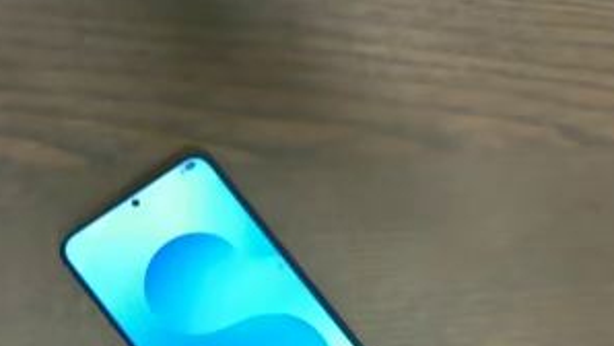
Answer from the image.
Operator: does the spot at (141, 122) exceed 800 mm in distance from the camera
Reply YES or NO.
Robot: NO
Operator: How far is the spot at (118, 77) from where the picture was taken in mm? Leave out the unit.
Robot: 334
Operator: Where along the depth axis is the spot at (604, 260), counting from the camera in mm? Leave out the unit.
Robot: 338
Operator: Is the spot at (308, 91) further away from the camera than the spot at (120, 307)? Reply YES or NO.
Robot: YES
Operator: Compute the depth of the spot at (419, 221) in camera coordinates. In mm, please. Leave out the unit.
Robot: 332
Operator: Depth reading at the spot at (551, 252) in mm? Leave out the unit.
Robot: 336
